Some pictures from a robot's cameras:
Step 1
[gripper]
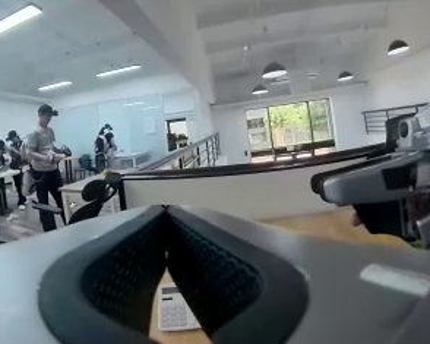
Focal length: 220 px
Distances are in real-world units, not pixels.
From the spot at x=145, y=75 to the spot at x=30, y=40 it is 11 feet.
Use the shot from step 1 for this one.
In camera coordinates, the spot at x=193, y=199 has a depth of 4 feet.
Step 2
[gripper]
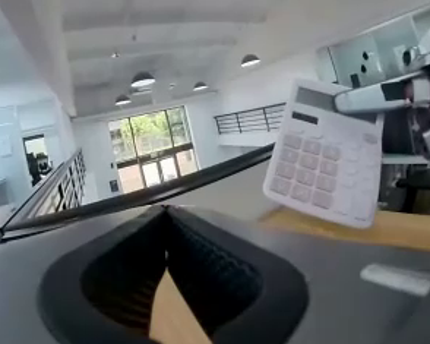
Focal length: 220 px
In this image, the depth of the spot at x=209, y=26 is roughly 18 feet.
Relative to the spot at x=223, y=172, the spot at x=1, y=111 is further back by 8 feet.
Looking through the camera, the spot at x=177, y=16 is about 14 feet away.
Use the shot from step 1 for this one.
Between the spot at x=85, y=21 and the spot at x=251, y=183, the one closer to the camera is the spot at x=251, y=183.
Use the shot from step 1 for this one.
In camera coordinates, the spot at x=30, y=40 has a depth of 10 feet.
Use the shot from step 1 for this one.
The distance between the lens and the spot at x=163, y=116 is 19 feet.
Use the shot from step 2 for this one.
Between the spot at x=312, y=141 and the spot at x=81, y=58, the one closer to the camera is the spot at x=312, y=141.
